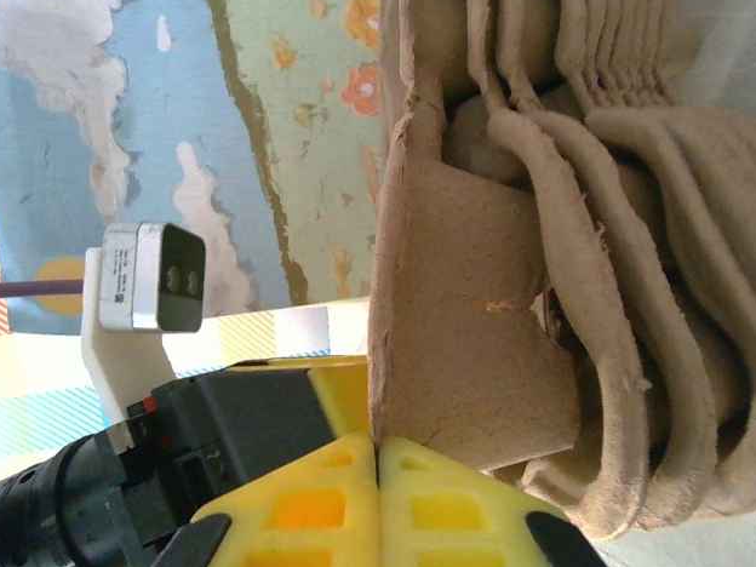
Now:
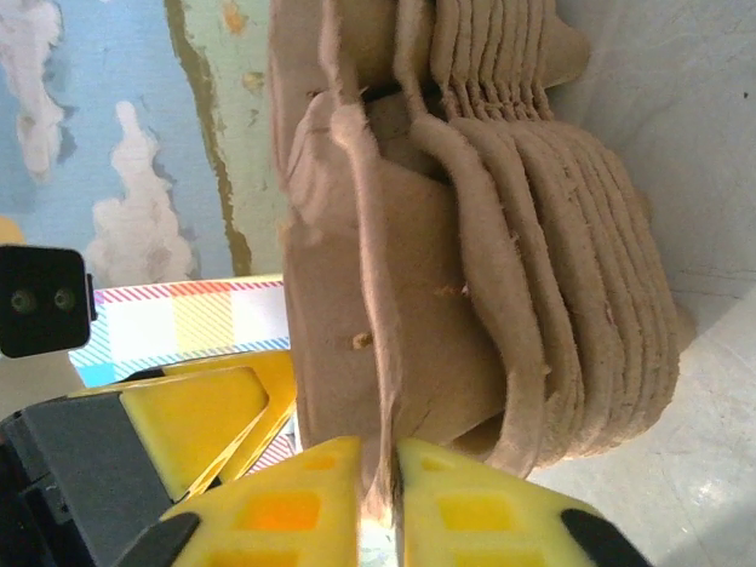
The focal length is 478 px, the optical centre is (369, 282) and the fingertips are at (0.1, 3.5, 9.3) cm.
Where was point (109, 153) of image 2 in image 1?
[171, 193]
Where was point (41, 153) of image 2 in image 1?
[111, 197]
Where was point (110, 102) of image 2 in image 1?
[171, 144]
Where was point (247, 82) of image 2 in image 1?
[298, 115]
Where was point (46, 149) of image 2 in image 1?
[115, 193]
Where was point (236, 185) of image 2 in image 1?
[291, 216]
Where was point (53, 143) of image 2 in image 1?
[121, 187]
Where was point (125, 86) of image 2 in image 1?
[184, 128]
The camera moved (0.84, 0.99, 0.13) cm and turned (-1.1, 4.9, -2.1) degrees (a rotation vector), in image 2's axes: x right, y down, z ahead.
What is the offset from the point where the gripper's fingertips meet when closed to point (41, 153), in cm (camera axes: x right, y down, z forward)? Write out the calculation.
Same point in image 1: (111, 197)
Lens distortion: small
Without the rotation = (111, 197) rotated by (1.1, -4.9, 2.1) degrees = (58, 172)
Shift in y = 172 - 153 = 19 px
Pixels from centre = 172 - 282 = -110 px
Depth = (focal length · move down - pixels from centre · move ahead) / shift = (478 · 0.99 - (-110) · 0.13) / 19 = (473.22 - (-14.3)) / 19 = 487.52 / 19 = 25.7 cm
Right of the camera ≈ -17.9 cm
Down from the camera ≈ -7.0 cm
From the fingertips = (right, down, depth) - fingertips = (-17.9, -7.0, 25.7) - (0.1, 3.5, 9.3) = (-18.0, -10.5, 16.4) cm
Is that point where the fingertips would close? no
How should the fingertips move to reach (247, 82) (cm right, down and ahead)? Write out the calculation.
Same point in image 1: (298, 115)
Lens distortion: small
Without the rotation = (298, 115) rotated by (1.1, -4.9, 2.1) degrees = (261, 99)
Shift in y = 99 - 82 = 17 px
Pixels from centre = 99 - 282 = -183 px
Depth = (focal length · move down - pixels from centre · move ahead) / shift = (478 · 0.99 - (-183) · 0.13) / 17 = (473.22 - (-23.79)) / 17 = 497.01 / 17 = 29.2 cm
Right of the camera = (x - centre x) · depth / focal length = (247 - 369) · 29.2 / 478 = -7.5 cm
Down from the camera = (y - centre y) · depth / focal length = (82 - 282) · 29.2 / 478 = -12.2 cm
From the fingertips = (right, down, depth) - fingertips = (-7.5, -12.2, 29.2) - (0.1, 3.5, 9.3) = (-7.6, -15.7, 19.9) cm
Is that point where the fingertips would close? no
